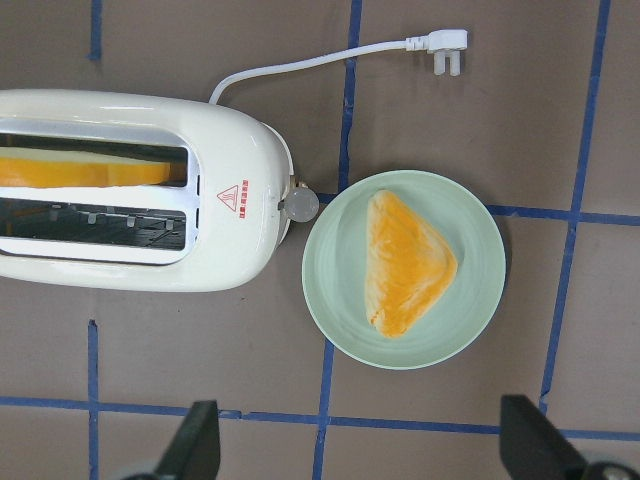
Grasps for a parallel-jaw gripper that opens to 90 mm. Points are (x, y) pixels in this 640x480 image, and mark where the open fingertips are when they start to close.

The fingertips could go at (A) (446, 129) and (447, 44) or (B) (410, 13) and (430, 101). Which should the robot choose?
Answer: B

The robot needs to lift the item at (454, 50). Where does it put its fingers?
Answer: [[420, 26], [420, 67]]

